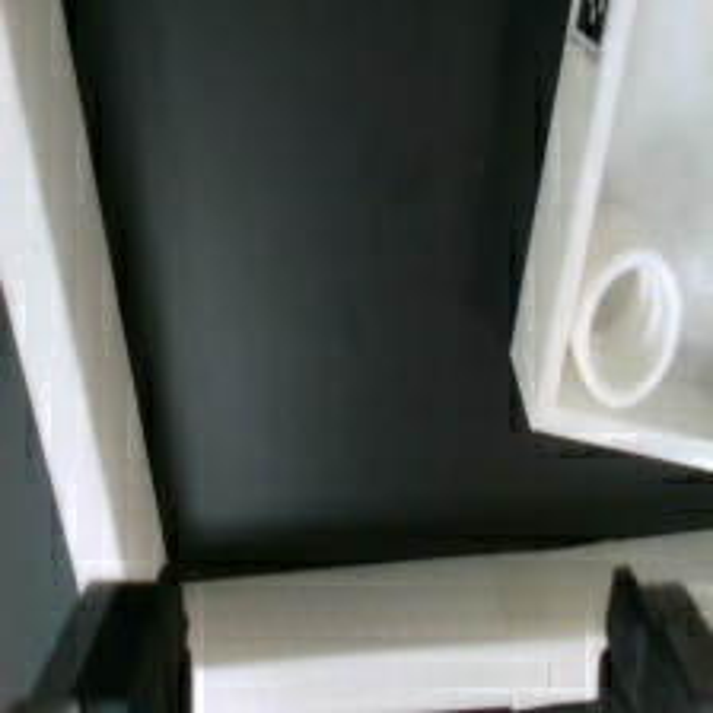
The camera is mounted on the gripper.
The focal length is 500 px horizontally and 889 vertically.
(1) From this vantage point, how far off is the spot at pixel (221, 488) (centimeters)? Digits only.
Solution: 22.0
(2) From this vantage point, how far off is the spot at pixel (342, 424) (centimeters)? Digits only.
Solution: 21.1
(3) From this vantage point, how far off is the spot at pixel (367, 676) (centimeters)? Digits only.
Solution: 20.7
(4) From this vantage point, how far off is the spot at pixel (20, 332) (centimeters)? Digits only.
Solution: 17.5
(5) From this vantage point, how far off is the spot at pixel (647, 323) (centimeters)? Digits only.
Solution: 17.8
(6) From this vantage point, how far off is the spot at pixel (517, 176) (centimeters)? Digits only.
Solution: 18.3
(7) Estimate the camera's range to the spot at pixel (631, 520). Give it in centimeters. Digits only.
Solution: 22.3
